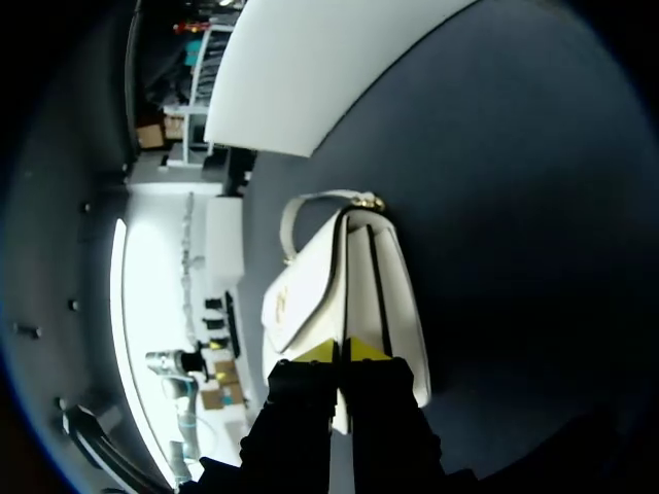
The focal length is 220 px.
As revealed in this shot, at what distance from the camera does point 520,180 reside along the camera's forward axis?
0.078 m

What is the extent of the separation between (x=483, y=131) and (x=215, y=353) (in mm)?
3062

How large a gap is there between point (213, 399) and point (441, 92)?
3097mm

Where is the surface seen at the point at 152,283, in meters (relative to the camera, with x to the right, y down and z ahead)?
(-2.596, 0.388, 2.182)

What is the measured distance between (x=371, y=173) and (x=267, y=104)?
133mm

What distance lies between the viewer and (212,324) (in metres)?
1.858

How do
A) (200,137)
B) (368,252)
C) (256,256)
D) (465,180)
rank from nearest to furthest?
(465,180) < (368,252) < (256,256) < (200,137)

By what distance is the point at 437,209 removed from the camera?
125mm

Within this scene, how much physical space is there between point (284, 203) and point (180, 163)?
354.5cm

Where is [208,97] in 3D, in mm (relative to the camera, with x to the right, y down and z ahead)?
(-1524, -1833, 1678)

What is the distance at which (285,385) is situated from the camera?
0.232 feet

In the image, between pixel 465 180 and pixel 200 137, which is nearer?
pixel 465 180

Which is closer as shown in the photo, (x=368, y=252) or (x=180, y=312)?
(x=368, y=252)

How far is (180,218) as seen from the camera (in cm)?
257.6

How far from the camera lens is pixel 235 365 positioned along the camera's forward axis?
7.536 feet

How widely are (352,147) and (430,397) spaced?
0.225 metres

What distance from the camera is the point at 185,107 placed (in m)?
1.662

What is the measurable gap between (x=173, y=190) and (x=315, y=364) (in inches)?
150.15

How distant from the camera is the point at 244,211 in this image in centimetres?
73.0

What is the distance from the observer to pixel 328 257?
5.25 inches

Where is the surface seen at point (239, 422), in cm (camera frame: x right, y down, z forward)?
(-149.0, 246.9, 226.6)

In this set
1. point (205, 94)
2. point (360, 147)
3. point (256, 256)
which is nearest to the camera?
point (360, 147)

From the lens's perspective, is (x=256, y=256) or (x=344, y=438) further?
(x=256, y=256)
